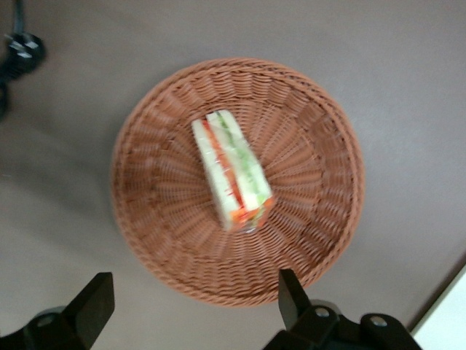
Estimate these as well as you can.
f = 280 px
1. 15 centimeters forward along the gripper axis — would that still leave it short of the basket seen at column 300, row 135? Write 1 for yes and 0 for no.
1
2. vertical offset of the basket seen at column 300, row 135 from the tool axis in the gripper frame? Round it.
up: 3 inches
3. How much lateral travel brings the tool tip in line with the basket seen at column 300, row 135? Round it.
right: 4 inches
